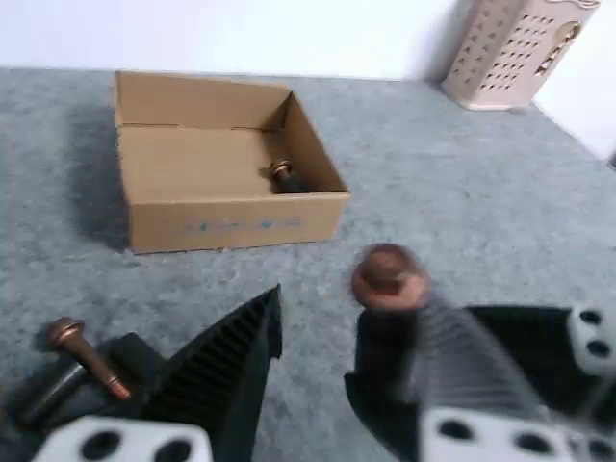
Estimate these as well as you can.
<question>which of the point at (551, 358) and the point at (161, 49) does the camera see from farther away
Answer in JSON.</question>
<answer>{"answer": "point at (161, 49)"}</answer>
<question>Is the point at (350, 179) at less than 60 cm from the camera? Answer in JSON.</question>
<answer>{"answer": true}</answer>
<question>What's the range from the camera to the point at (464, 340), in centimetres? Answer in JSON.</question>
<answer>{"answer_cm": 10}</answer>
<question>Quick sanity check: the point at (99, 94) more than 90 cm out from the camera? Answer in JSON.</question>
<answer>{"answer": false}</answer>
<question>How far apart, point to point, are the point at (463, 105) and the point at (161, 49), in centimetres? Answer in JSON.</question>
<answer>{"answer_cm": 36}</answer>
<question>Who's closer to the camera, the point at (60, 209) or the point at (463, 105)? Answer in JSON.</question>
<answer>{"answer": "point at (60, 209)"}</answer>
